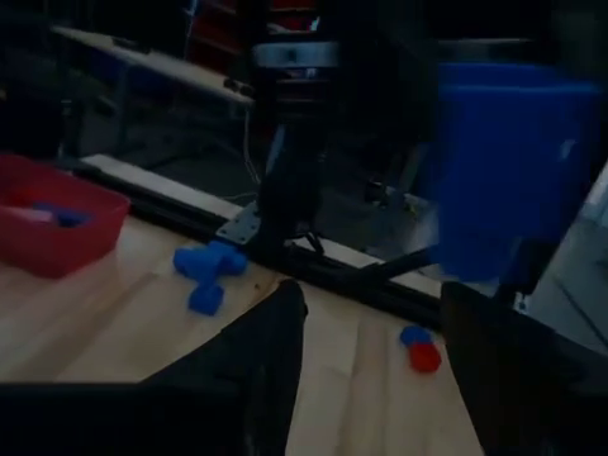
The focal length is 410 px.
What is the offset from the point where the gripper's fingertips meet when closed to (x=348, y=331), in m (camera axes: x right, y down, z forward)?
(0.041, 0.118, 0.437)

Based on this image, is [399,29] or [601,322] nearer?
[399,29]

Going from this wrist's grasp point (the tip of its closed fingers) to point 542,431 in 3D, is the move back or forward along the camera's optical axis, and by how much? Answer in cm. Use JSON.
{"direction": "back", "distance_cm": 4.8}

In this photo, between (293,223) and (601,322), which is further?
(601,322)

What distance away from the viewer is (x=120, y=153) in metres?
3.128

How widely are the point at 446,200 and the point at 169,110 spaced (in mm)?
3899

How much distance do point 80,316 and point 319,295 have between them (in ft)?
0.994

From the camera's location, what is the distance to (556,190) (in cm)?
9.4

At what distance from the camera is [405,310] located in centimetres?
61.3

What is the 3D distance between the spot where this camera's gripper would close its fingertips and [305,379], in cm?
36.2

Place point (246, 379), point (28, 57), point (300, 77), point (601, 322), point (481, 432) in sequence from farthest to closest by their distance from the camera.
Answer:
point (28, 57) → point (601, 322) → point (300, 77) → point (481, 432) → point (246, 379)

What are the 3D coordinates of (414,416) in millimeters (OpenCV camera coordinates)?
(121, 206, 437)

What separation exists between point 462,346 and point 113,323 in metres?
0.421

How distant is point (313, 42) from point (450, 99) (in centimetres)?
9.8

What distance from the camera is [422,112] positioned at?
0.094 meters

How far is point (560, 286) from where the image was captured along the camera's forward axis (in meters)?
3.535

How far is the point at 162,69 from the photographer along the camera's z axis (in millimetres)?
3010

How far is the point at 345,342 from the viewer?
519 millimetres

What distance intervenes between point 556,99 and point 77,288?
1.630 feet

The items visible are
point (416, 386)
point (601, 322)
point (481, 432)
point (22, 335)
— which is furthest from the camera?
point (601, 322)

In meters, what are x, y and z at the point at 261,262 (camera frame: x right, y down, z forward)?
(-0.063, 0.053, 0.634)

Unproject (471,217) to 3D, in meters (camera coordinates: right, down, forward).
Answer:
(0.042, -0.003, 0.100)

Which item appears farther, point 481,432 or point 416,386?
point 416,386

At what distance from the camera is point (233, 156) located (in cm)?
371.9

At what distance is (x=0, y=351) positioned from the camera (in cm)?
36.8

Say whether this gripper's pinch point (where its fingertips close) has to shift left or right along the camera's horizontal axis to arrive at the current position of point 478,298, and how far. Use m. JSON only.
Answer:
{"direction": "right", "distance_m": 0.021}
